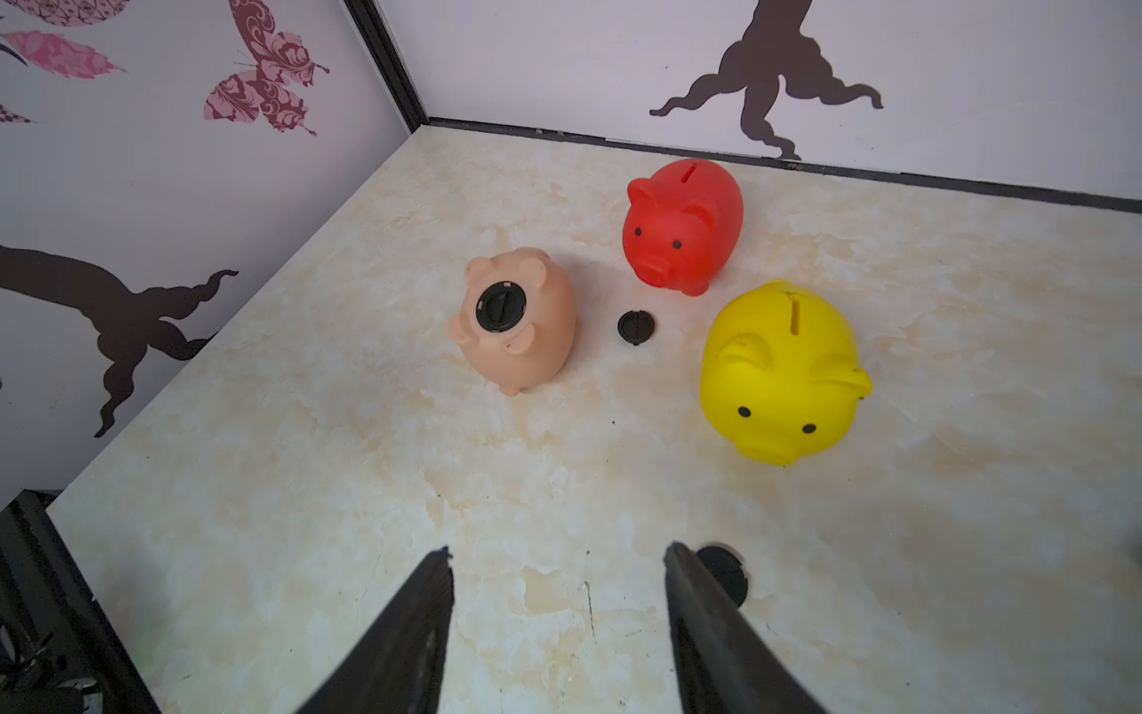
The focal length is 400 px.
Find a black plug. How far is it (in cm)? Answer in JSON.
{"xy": [501, 306], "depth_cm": 33.2}
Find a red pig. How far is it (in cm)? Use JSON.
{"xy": [683, 229], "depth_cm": 33.5}
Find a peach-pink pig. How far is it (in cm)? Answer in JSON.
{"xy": [525, 347], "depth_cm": 30.7}
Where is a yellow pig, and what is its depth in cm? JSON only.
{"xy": [781, 377], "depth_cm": 24.3}
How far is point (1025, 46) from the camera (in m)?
0.352
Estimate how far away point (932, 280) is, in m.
0.357
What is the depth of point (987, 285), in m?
0.343
